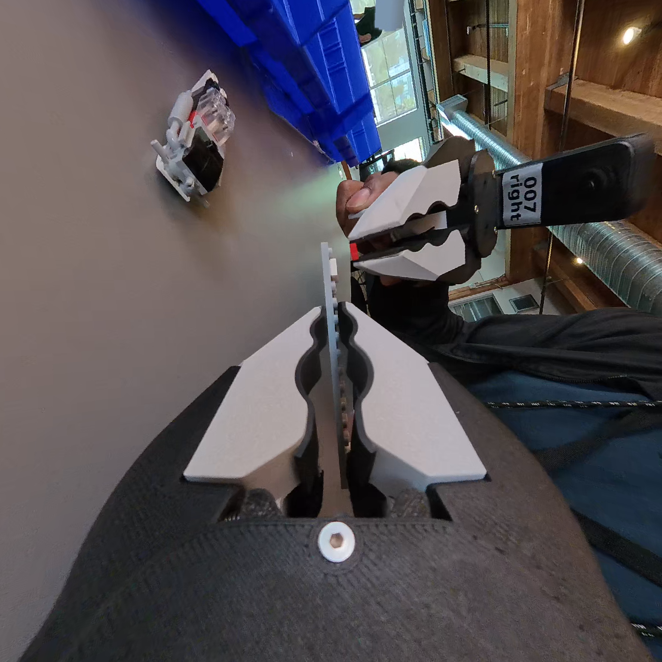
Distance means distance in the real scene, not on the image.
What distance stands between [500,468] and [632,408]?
0.968 ft

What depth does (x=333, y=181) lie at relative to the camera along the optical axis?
1.953 feet

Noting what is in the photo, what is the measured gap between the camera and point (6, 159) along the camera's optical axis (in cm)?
8.4

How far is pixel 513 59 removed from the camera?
3.680 metres

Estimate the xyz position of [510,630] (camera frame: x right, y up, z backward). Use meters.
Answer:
(0.025, -0.041, -0.040)

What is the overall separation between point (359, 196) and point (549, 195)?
13.1 centimetres

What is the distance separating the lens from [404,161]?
0.203 metres

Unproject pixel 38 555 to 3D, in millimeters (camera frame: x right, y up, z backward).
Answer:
(-66, -51, -69)

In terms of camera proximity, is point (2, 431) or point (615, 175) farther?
point (615, 175)

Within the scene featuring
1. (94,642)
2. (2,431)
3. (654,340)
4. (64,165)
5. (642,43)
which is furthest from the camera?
(642,43)

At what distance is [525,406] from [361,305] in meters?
0.257

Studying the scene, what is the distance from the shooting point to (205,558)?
1.88 inches

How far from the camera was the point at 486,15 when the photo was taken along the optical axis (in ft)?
15.021

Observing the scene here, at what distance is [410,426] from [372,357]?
2.9 cm

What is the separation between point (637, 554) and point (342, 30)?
2.140 feet

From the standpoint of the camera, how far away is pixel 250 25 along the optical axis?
0.228 metres

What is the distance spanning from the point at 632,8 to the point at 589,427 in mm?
4722

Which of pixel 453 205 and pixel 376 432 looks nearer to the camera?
pixel 376 432

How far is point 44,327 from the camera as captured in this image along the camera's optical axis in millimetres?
82

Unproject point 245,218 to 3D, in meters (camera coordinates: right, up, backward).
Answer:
(-0.057, 0.076, -0.209)

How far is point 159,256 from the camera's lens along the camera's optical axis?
0.416 feet

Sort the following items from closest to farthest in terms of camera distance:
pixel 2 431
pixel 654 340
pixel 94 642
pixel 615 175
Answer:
pixel 94 642
pixel 2 431
pixel 615 175
pixel 654 340

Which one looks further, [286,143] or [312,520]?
[286,143]
